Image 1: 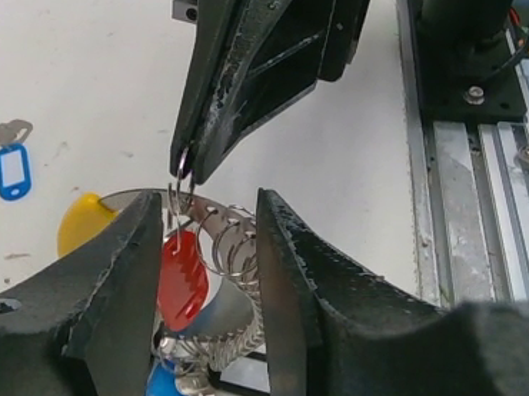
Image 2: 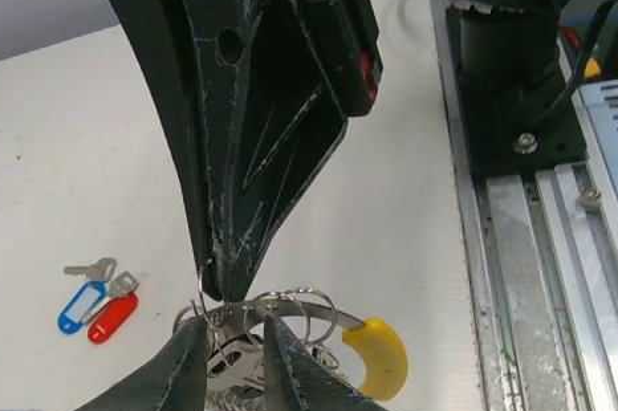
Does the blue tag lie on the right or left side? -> left
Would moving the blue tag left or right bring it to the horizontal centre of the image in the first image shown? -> right
